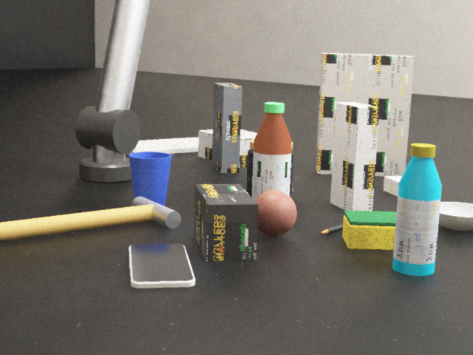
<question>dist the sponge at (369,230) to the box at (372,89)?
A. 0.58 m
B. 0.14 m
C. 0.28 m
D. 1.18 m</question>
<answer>A.</answer>
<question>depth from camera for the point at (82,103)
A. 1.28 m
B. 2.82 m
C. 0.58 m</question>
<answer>B.</answer>
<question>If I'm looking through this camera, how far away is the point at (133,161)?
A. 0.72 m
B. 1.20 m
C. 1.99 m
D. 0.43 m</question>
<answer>B.</answer>
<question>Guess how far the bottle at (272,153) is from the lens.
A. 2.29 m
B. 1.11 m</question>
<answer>B.</answer>
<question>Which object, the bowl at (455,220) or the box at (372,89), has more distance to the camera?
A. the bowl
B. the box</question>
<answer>B.</answer>
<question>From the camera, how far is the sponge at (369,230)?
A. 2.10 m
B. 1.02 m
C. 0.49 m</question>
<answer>B.</answer>
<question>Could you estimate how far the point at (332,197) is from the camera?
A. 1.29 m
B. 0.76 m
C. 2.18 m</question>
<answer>A.</answer>
